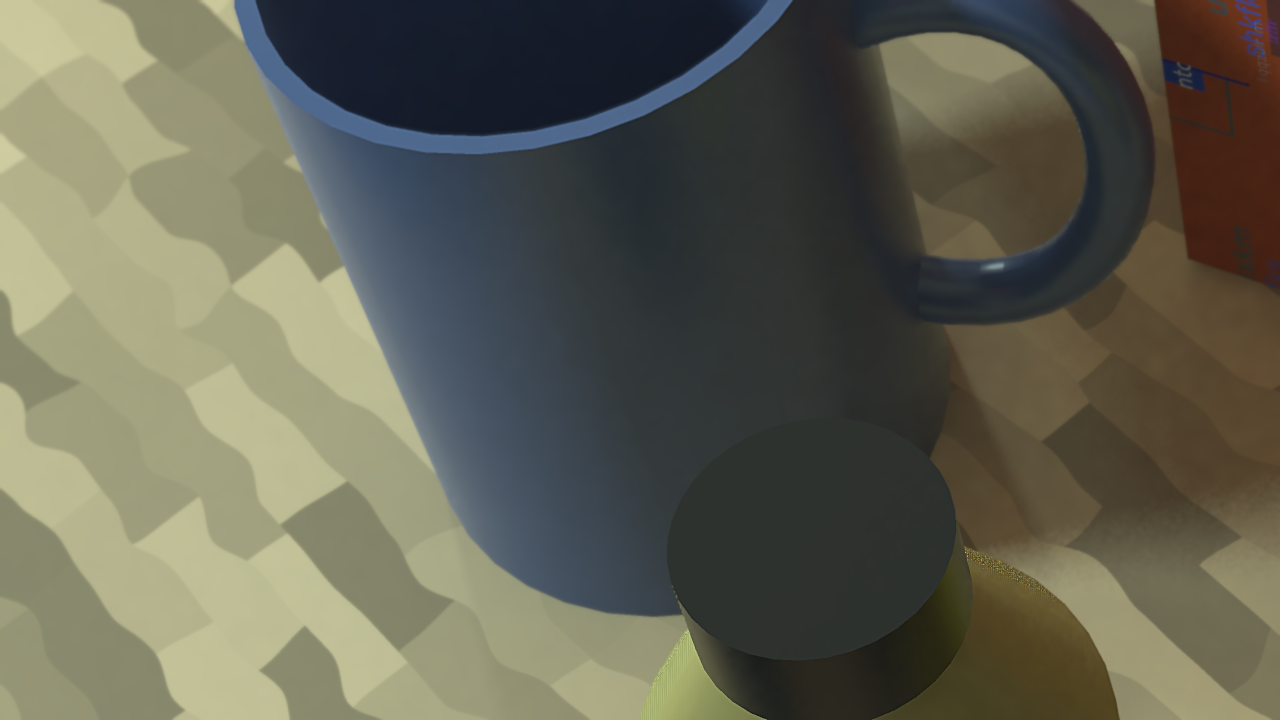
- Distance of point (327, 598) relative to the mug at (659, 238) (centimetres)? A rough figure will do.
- 11 cm.
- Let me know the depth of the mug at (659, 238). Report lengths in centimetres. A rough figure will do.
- 43 cm.
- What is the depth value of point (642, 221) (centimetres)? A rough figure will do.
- 43 cm.
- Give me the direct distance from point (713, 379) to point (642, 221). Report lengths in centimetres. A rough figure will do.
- 4 cm.
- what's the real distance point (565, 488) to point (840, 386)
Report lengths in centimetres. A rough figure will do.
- 4 cm.
